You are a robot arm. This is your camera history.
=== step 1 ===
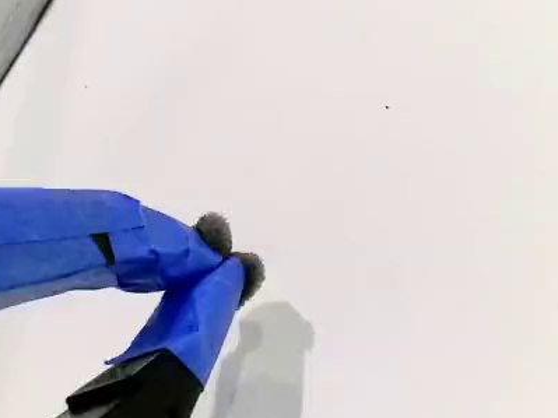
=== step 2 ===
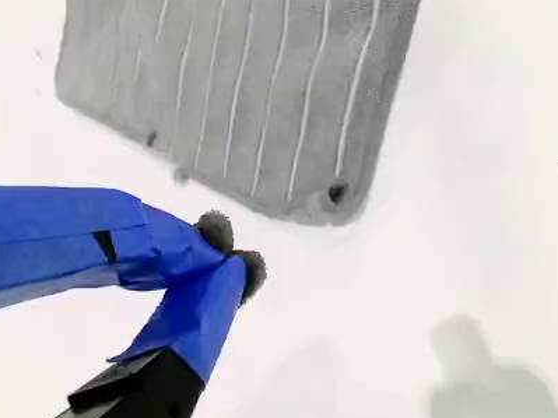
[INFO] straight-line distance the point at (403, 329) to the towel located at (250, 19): 7 in
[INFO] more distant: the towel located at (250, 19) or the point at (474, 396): the towel located at (250, 19)
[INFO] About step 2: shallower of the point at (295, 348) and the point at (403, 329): the point at (403, 329)
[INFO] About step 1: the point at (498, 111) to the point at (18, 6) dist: 11 in
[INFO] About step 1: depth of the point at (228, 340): 7 in
